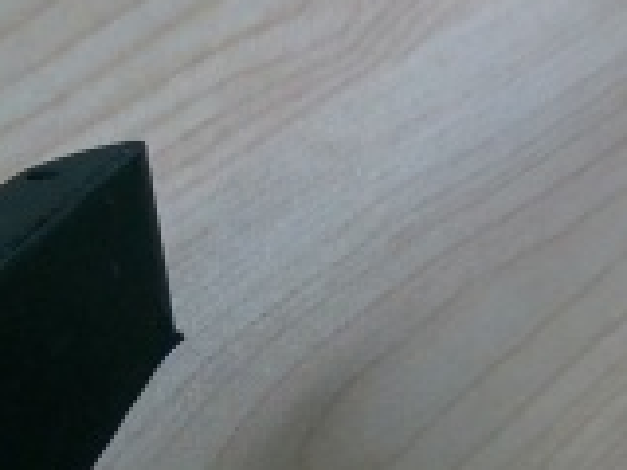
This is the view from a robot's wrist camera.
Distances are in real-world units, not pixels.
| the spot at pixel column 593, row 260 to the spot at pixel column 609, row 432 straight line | 1 inch |
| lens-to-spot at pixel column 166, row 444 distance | 5 inches |
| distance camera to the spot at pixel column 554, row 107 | 5 inches |
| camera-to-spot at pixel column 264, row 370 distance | 5 inches |
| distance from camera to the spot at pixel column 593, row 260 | 5 inches |
